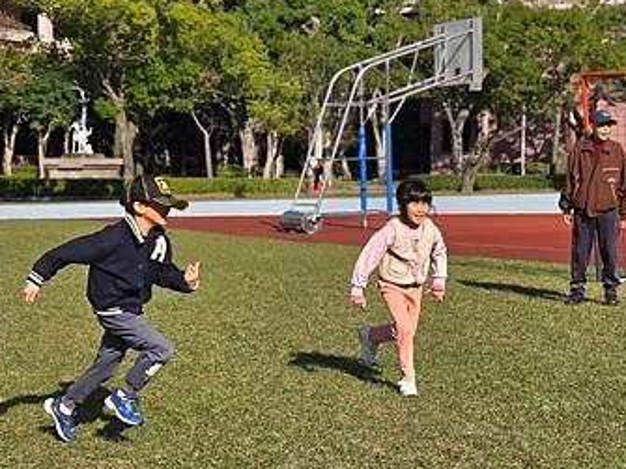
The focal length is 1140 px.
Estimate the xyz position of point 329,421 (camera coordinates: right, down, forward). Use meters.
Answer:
(0.09, 1.05, 6.39)

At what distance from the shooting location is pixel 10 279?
13725 millimetres

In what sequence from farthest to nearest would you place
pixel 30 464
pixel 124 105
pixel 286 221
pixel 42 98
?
pixel 42 98 > pixel 124 105 > pixel 286 221 > pixel 30 464

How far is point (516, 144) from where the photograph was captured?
50581 mm

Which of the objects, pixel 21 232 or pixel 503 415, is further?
pixel 21 232

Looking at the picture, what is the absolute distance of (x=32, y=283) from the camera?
585 cm

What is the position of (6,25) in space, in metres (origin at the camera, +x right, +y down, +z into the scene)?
(-12.41, -8.49, 46.94)

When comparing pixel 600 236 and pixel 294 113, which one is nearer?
pixel 600 236

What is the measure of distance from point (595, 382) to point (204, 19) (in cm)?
3175

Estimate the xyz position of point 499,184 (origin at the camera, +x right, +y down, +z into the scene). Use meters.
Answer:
(6.96, -1.88, 42.21)

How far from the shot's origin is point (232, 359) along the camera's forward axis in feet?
27.1

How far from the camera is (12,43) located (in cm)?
4439

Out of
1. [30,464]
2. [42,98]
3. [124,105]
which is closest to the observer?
[30,464]

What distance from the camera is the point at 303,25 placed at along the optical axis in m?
46.3

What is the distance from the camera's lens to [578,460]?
5.52 m

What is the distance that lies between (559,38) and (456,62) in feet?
51.6

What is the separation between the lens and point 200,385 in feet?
24.2

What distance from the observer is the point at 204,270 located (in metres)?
14.8

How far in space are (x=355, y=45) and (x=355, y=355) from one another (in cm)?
3556

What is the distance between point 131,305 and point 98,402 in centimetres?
126

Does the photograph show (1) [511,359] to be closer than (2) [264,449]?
No

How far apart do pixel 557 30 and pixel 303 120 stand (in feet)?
31.3

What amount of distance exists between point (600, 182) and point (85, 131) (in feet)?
126
